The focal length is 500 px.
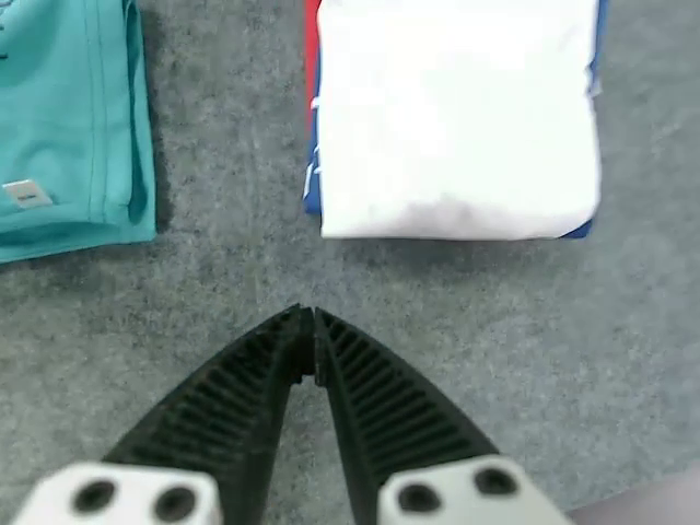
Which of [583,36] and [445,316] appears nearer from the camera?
[583,36]

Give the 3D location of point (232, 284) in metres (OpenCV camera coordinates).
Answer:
(-0.064, 0.016, 0.284)

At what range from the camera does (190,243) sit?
0.279m

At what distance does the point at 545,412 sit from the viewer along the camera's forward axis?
0.337 m

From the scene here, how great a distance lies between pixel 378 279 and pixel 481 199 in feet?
0.277

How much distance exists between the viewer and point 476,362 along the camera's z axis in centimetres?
32.6

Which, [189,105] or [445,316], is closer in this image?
[189,105]

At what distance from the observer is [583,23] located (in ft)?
0.889

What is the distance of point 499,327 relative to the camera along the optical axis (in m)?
0.333

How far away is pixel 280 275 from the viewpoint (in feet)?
0.959

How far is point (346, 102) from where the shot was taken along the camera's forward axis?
267 millimetres

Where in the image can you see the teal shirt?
[66, 109]

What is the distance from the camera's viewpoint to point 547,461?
33.4cm

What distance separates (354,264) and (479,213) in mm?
84

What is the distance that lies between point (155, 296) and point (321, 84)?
5.80 inches

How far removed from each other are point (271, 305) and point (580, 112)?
0.201 m

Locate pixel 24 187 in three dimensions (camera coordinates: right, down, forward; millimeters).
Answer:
(-154, -33, 241)

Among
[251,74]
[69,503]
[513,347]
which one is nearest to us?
[69,503]
